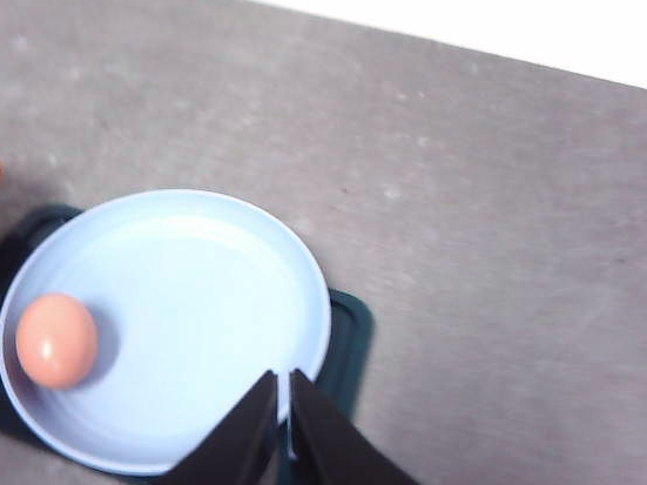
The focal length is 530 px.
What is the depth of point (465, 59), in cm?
61.0
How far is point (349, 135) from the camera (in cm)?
50.5
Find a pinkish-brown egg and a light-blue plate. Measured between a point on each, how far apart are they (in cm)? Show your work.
Pinkish-brown egg: at (55, 341), depth ~ 29.5 cm
Light-blue plate: at (202, 318), depth ~ 35.4 cm
Gap in the image plane ~ 7.2 cm
Depth gap = 35.4 - 29.5 = 5.9 cm
Straight-line distance = sqrt(gap in the image plane**2 + depth gap**2) = sqrt(7.2**2 + 5.9**2) = 9.3 cm
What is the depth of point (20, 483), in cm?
28.8
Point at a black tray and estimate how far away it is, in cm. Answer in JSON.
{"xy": [348, 331], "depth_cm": 36.1}
